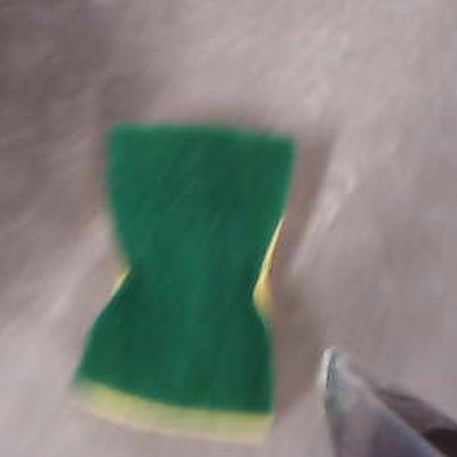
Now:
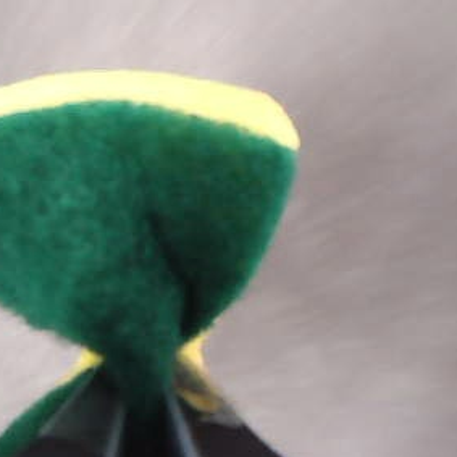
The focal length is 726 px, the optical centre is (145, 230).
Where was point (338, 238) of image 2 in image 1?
[432, 179]
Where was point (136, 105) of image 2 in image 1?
moved
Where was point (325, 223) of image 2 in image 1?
[420, 165]
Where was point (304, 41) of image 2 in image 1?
out of view
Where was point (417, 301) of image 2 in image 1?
out of view
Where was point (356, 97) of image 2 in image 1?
out of view
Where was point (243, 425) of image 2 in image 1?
on the gripper
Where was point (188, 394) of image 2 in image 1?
on the gripper
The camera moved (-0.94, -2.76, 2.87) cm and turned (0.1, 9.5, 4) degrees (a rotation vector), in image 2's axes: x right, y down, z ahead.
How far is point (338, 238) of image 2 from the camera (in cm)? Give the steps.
Same point in image 1: (432, 179)
Lens distortion: small
Corrected for the turn = (432, 179) rotated by (-0.1, -9.5, -4) degrees = (296, 168)
Disparity in y = 168 - 238 = -70 px
Pixels from centre = 168 - 230 = -62 px
Depth = (focal length * move down - pixels from centre * move ahead) / disparity = (726 * (-2.76) - (-62) * 2.87) / (-70) = (-2003.76 - (-177.94)) / (-70) = -1825.82 / (-70) = 26.1 cm
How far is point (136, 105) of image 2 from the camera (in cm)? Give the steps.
Same point in image 1: it moved, so can't triangulate
Depth: about 11.7 cm
